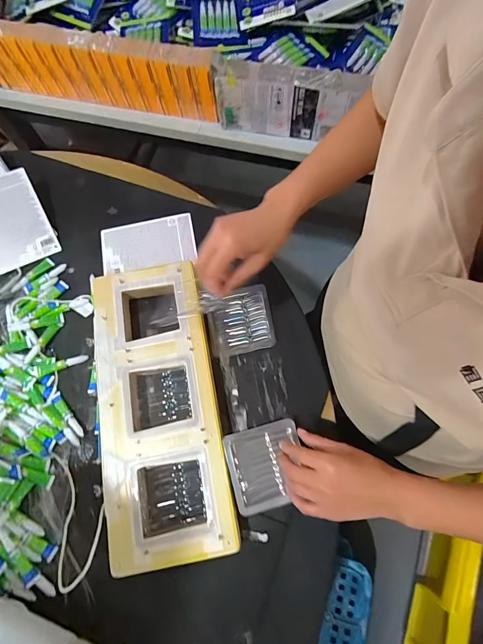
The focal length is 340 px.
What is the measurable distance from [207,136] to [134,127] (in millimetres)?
163

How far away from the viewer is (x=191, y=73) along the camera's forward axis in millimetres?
606

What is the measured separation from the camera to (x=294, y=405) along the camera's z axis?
52.2 centimetres

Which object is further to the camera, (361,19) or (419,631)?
(361,19)

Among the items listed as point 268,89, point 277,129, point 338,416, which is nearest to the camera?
point 338,416

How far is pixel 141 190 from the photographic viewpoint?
661 mm

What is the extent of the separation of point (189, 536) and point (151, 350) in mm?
259

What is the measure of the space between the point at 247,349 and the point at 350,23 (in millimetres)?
703

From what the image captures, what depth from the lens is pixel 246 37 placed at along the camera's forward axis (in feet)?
2.360

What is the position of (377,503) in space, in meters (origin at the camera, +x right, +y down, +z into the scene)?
(0.143, 0.191, 0.358)

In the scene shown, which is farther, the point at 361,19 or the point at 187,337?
the point at 361,19

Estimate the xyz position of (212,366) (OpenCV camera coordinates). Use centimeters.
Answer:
(-4.6, 7.1, 53.6)

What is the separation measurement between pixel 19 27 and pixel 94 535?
897mm

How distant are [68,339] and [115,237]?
0.667 feet

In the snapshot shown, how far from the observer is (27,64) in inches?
27.24

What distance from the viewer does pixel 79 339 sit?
0.563 m

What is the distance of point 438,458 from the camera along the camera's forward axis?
41.1 cm

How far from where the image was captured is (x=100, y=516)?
1.518ft

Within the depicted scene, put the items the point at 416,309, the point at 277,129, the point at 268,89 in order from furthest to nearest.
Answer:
1. the point at 277,129
2. the point at 268,89
3. the point at 416,309

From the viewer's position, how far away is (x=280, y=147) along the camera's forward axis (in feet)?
2.280

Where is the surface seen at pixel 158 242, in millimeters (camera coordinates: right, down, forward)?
(-153, -147, 628)

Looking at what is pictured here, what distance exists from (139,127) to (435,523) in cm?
83.1

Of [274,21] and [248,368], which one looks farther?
[274,21]
